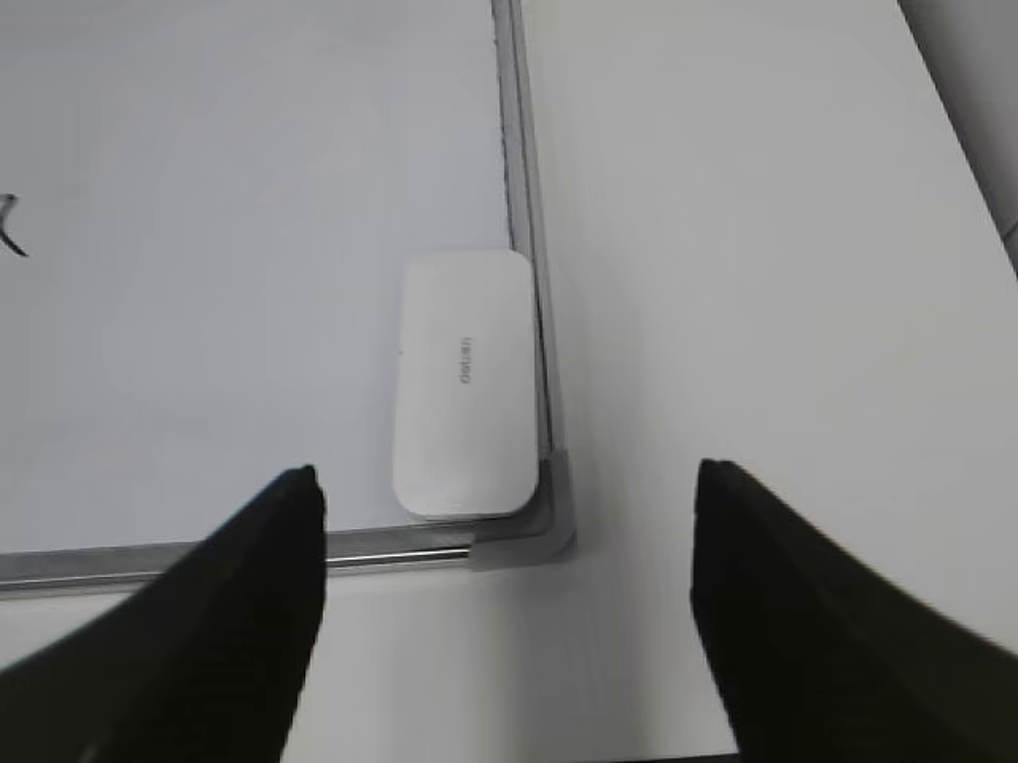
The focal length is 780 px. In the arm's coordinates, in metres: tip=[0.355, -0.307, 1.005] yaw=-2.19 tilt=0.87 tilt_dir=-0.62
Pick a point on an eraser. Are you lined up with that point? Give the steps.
Eraser: pixel (465, 383)
Going straight down, the gripper lands at: (496, 648)
Gap right in the image ≈ -0.014 m
Gap up in the image ≈ 0.106 m
Image right, in the arm's axes = (cos(yaw), sin(yaw)) = (cos(-2.19), sin(-2.19)) = (-0.580, -0.814)
Image up, in the arm's axes = (-sin(yaw), cos(yaw)) = (0.814, -0.580)
Move = gap right × image right + gap up × image up = -0.014 × (-0.580, -0.814) + 0.106 × (0.814, -0.580) = (0.094, -0.050) m
Goal = tip + move = (0.355, -0.307) + (0.094, -0.050) = (0.449, -0.357) m
Distance to move = √(0.094² + (-0.050)²) = 0.106 m
Lined up (within 0.02 m)? 0.106 ≥ 0.02, so no
